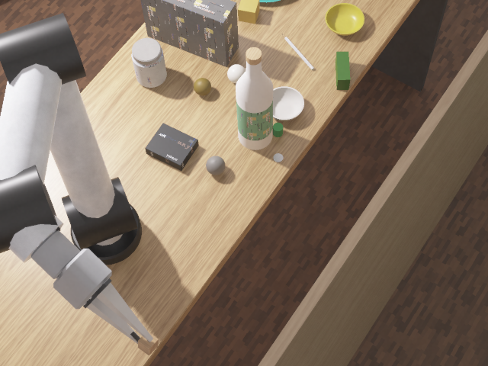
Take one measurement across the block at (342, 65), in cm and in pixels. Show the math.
Real size ≈ 8.7 cm
Opposite edges: (342, 51), (342, 89)
Size in the image = 89 - 51 = 38 px
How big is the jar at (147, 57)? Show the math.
Real size ≈ 11.3 cm
Opposite edges: (144, 38), (153, 86)
Size in the image = √((153 - 144)² + (86 - 38)²) = 49 px
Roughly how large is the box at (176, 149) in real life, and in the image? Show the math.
Real size ≈ 9.5 cm
Opposite edges: (153, 137), (190, 156)
Size in the image = √((190 - 153)² + (156 - 137)²) = 42 px
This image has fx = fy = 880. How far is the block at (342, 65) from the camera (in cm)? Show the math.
Distance from the camera = focal length · real size / size in the image = 880 · 8.7 / 38 = 201.5 cm
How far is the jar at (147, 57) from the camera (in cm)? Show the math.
Distance from the camera = focal length · real size / size in the image = 880 · 11.3 / 49 = 202.9 cm
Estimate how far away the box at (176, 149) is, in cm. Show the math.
Distance from the camera = focal length · real size / size in the image = 880 · 9.5 / 42 = 199.0 cm
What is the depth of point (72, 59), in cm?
139.0
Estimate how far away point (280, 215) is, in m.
2.55
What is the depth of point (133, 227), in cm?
173.0
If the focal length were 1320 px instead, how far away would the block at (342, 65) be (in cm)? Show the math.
Distance from the camera = focal length · real size / size in the image = 1320 · 8.7 / 38 = 302.2 cm
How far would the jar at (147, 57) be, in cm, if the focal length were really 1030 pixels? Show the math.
Distance from the camera = focal length · real size / size in the image = 1030 · 11.3 / 49 = 237.5 cm
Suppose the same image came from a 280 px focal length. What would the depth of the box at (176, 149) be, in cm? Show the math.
Distance from the camera = focal length · real size / size in the image = 280 · 9.5 / 42 = 63.3 cm
